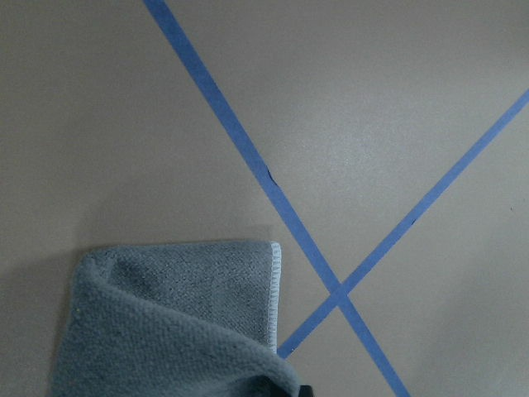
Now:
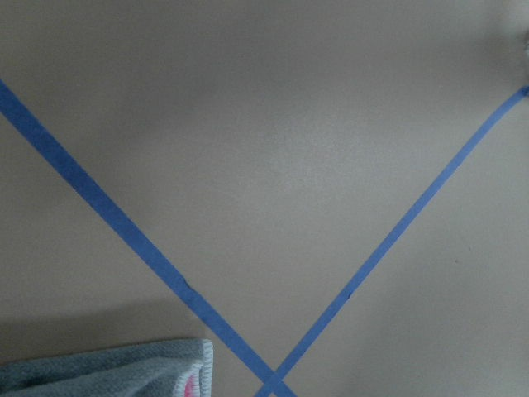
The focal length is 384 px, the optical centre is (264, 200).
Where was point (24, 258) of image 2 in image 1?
[132, 123]
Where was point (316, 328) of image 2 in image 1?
[382, 249]
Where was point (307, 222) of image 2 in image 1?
[380, 141]
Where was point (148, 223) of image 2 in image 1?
[241, 112]
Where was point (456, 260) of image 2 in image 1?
[511, 208]
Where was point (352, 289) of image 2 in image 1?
[416, 217]
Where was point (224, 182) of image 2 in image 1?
[309, 86]
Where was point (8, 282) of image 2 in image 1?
[117, 144]
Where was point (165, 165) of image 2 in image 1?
[260, 59]
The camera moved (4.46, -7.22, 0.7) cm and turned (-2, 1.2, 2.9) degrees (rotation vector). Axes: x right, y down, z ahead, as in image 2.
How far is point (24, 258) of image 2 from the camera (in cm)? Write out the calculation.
Match in image 1: (132, 123)
Lens distortion: small
Corrected for the turn = (132, 123) rotated by (2, -1.2, -2.9) degrees = (118, 115)
Disparity in y = 115 - 258 = -143 px
Pixels from centre = 115 - 200 = -85 px
Depth = (focal length * move down - pixels from centre * move ahead) / disparity = (384 * (-7.22) - (-85) * 0.7) / (-143) = (-2772.48 - (-59.5)) / (-143) = -2712.98 / (-143) = 19.0 cm
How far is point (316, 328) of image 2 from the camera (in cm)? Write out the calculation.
Match in image 1: (382, 249)
Lens distortion: small
Corrected for the turn = (382, 249) rotated by (2, -1.2, -2.9) degrees = (375, 229)
Disparity in y = 229 - 328 = -99 px
Pixels from centre = 229 - 200 = 29 px
Depth = (focal length * move down - pixels from centre * move ahead) / disparity = (384 * (-7.22) - 29 * 0.7) / (-99) = (-2772.48 - 20.3) / (-99) = -2792.78 / (-99) = 28.2 cm
